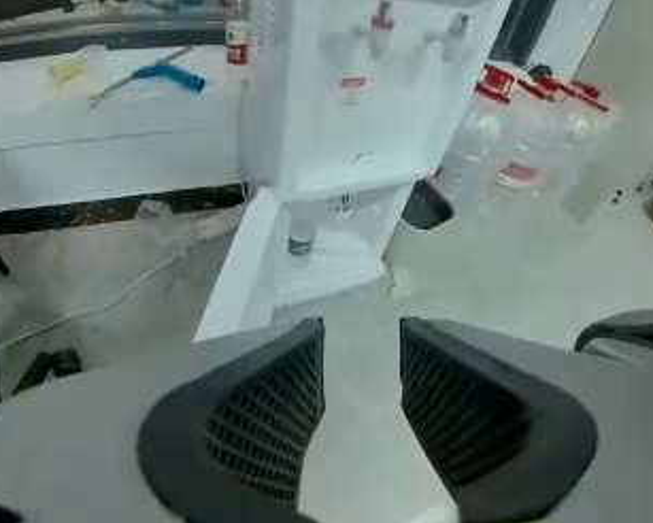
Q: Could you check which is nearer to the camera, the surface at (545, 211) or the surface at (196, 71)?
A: Should be the surface at (196, 71).
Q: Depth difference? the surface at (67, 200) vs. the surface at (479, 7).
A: The surface at (67, 200) sits 43.5 centimeters further back.
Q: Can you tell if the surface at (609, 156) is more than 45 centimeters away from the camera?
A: yes
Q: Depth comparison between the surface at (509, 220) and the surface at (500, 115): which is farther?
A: The surface at (509, 220) is farther.
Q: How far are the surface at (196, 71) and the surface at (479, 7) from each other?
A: They're about 62.7 centimeters apart.
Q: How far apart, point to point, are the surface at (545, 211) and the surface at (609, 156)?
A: I get 34.1 centimeters.
